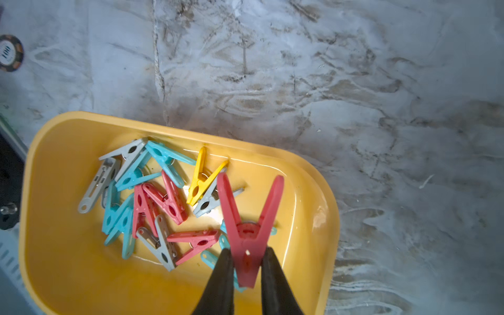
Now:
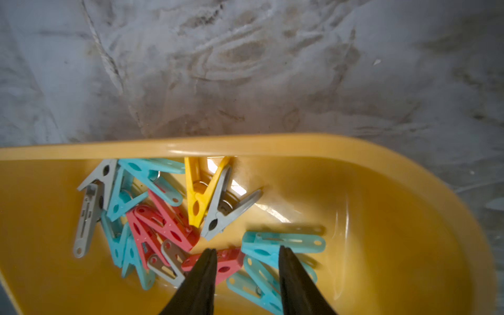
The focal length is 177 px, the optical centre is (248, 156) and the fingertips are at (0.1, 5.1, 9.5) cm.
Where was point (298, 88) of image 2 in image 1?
[277, 132]
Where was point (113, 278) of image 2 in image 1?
[96, 243]
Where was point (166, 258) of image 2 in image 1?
[157, 229]
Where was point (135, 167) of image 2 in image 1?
[158, 152]
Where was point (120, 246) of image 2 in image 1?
[116, 214]
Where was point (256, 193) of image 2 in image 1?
[239, 190]
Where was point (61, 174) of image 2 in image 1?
[89, 144]
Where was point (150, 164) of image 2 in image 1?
[171, 152]
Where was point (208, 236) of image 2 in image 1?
[199, 213]
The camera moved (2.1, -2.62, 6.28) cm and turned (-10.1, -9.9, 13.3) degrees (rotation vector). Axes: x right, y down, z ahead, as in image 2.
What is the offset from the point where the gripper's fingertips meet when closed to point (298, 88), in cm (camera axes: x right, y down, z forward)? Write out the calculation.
In image 1: (277, 132)
Lens distortion: small
With the camera's turn undone = (277, 132) rotated by (10.1, 9.9, -13.3) degrees = (301, 87)
Disparity in x = 301 − 298 = 3 px, too small to triangulate
Depth by eye ≈ 10.5 cm
Right of the camera ≈ 3.0 cm
Down from the camera ≈ -3.8 cm
Offset = (right, down, depth) − fingertips = (3.0, -3.8, 10.5) − (0.1, 5.1, 9.5) = (2.9, -8.9, 1.0) cm
Between the fingers? no
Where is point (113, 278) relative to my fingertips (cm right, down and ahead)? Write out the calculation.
In image 1: (96, 243)
Lens distortion: small
With the camera's turn undone = (96, 243) rotated by (10.1, 9.9, -13.3) degrees = (167, 223)
Disparity in y = 223 − 278 = -55 px
Pixels from centre = 223 − 156 = 67 px
Depth = (focal length × move down − pixels from centre × move ahead) / disparity = (177 × (-2.62) − 67 × 6.28) / (-55) = (-463.74 − 420.76) / (-55) = -884.5 / (-55) = 16.1 cm
Right of the camera ≈ -12.3 cm
Down from the camera ≈ 10.4 cm
Offset = (right, down, depth) − fingertips = (-12.3, 10.4, 16.1) − (0.1, 5.1, 9.5) = (-12.4, 5.3, 6.6) cm
Between the fingers? no
